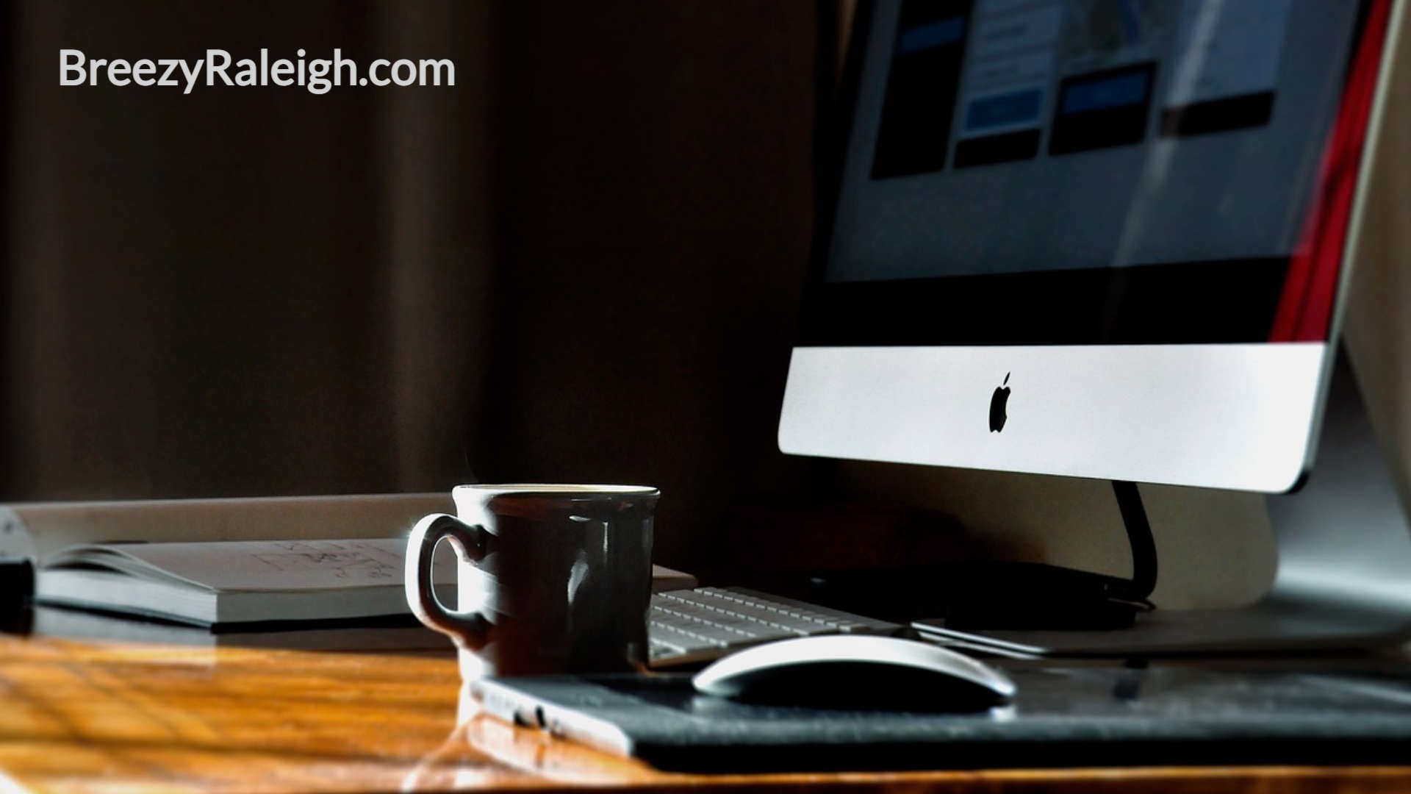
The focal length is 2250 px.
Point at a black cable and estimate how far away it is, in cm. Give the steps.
Location: (1136, 542)
Edges: (1129, 482), (1146, 603)
Size in pixels = √((1146 - 1129)² + (603 - 482)²) = 122 px
Real size ≈ 6.3 cm
Distance = focal length × real size / size in pixels = 2250 × 6.3 / 122 = 116.2 cm
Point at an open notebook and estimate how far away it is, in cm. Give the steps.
Location: (245, 578)
Edges: (35, 584), (690, 584)
Size in pixels = 690 - 35 = 655 px
Real size ≈ 33.8 cm
Distance = focal length × real size / size in pixels = 2250 × 33.8 / 655 = 116.1 cm
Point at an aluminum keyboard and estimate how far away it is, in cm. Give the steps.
Location: (740, 622)
Edges: (647, 625), (898, 625)
Size in pixels = 898 - 647 = 251 px
Real size ≈ 11.6 cm
Distance = focal length × real size / size in pixels = 2250 × 11.6 / 251 = 104.0 cm
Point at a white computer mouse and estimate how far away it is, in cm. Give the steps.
Location: (855, 674)
Edges: (700, 671), (1013, 683)
Size in pixels = √((1013 - 700)² + (683 - 671)²) = 313 px
Real size ≈ 11.3 cm
Distance = focal length × real size / size in pixels = 2250 × 11.3 / 313 = 81.2 cm
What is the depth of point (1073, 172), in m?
1.140
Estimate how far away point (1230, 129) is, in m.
1.047
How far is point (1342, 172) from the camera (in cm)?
98.4
